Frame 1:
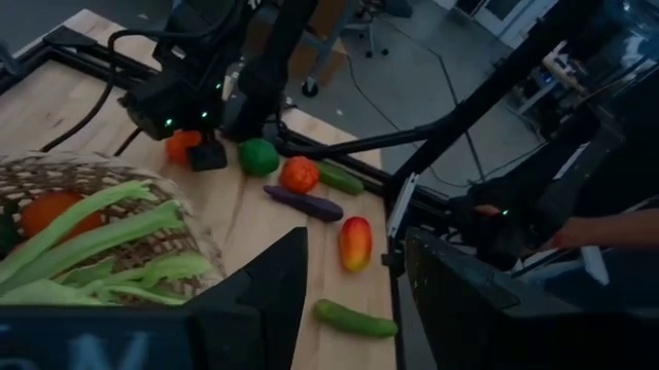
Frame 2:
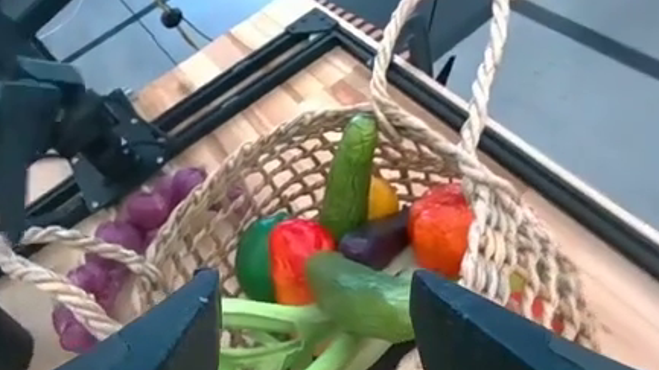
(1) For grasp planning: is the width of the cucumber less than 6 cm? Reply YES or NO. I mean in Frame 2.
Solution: YES
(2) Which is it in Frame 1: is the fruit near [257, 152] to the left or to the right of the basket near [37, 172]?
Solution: Right
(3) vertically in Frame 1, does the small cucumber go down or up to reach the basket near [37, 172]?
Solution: Up
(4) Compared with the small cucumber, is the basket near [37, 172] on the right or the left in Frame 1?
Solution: Left
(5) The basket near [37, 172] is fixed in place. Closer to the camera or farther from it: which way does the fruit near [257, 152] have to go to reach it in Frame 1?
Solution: Closer
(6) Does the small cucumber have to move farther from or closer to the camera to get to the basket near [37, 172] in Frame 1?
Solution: Closer
